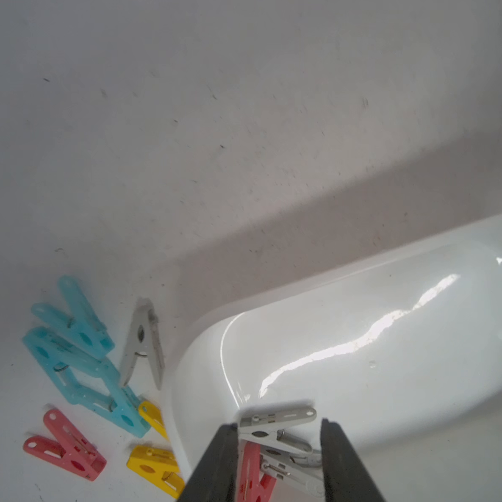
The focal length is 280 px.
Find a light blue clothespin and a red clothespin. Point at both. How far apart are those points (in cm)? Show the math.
Light blue clothespin: pixel (58, 357), depth ≈ 20.1 cm
Red clothespin: pixel (72, 454), depth ≈ 21.4 cm
Difference across the image ≈ 7.2 cm
Depth difference = 21.4 - 20.1 = 1.3 cm
Straight-line distance = √(difference across the image² + depth difference²) = √(7.2² + 1.3²) = 7.3 cm
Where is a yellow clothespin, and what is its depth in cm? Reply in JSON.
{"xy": [153, 463], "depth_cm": 21.3}
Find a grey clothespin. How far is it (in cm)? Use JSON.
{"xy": [142, 344], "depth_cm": 20.5}
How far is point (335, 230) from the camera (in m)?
0.198
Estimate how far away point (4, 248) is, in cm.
20.0
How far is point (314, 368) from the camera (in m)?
0.211
